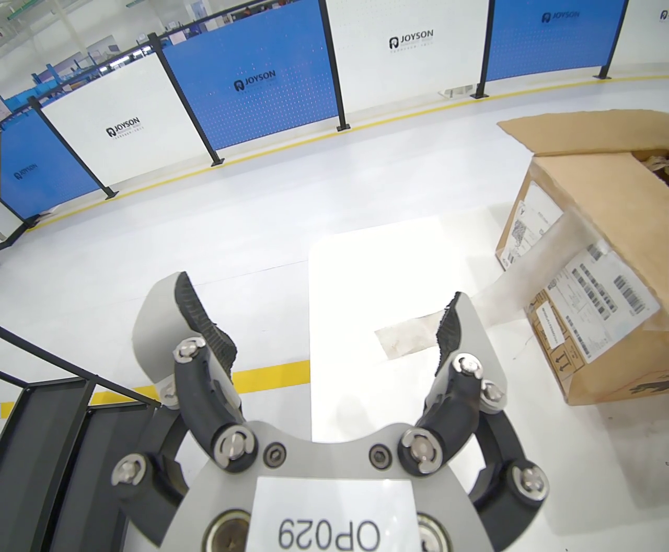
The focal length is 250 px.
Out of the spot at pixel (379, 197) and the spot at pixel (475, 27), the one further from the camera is the spot at pixel (475, 27).
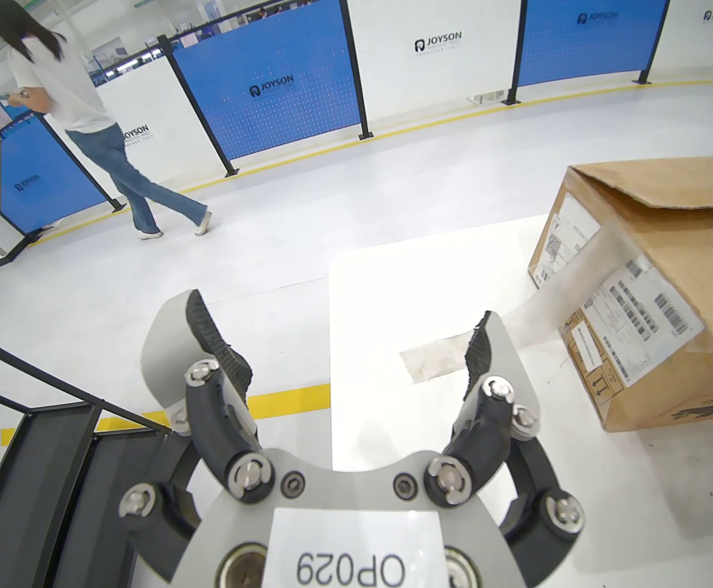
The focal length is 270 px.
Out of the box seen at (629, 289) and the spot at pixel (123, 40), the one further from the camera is the spot at pixel (123, 40).
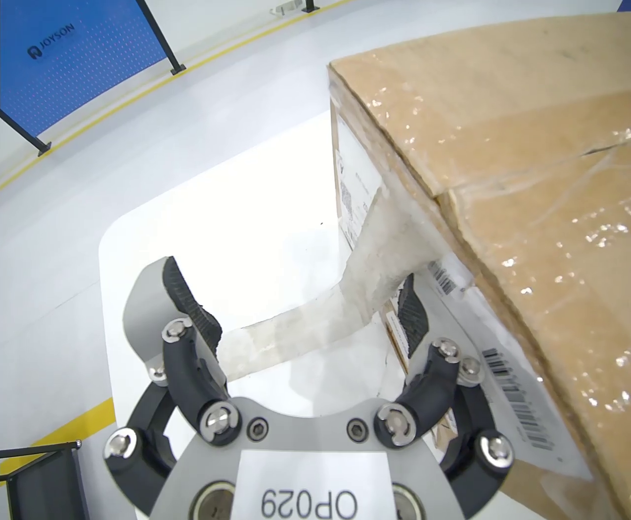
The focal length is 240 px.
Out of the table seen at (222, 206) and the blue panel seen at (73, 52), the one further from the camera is the blue panel.
